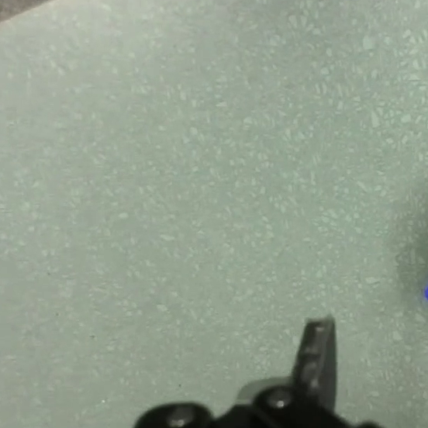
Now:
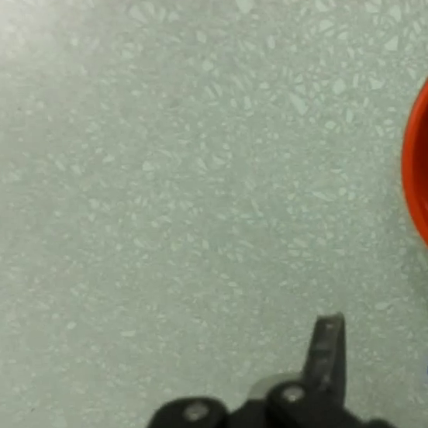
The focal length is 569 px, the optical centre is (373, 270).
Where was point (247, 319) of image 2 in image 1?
[267, 257]
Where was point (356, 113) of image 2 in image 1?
[410, 139]
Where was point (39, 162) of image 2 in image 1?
[167, 87]
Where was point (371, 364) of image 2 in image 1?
[344, 322]
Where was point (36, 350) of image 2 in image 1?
[81, 226]
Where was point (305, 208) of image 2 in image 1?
[347, 190]
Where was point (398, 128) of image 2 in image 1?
out of view
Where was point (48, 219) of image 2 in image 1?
[150, 130]
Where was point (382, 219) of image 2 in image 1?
[397, 217]
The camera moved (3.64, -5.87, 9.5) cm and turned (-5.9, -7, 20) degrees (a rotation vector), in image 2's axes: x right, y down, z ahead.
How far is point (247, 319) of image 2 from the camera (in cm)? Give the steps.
Match in image 1: (267, 257)
Lens distortion: small
Corrected for the turn = (267, 257) rotated by (5.9, 7, -20) degrees = (328, 225)
Disparity in y = 225 - 319 = -94 px
Pixels from centre = 225 - 270 = -45 px
Depth = (focal length * move down - pixels from centre * move ahead) / disparity = (569 * (-5.87) - (-45) * 9.5) / (-94) = (-3340.03 - (-427.5)) / (-94) = -2912.53 / (-94) = 31.0 cm
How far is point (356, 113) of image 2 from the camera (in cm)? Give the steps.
Match in image 1: (410, 139)
Lens distortion: small
Corrected for the turn = (410, 139) rotated by (5.9, 7, -20) degrees = (422, 58)
Disparity in x = 422 - 356 = 66 px
Pixels from centre = 422 - 373 = 49 px
Depth = (focal length * move right - pixels from centre * move ahead) / disparity = (569 * 3.64 - 49 * 9.5) / 66 = (2071.16 - 465.5) / 66 = 1605.66 / 66 = 24.3 cm
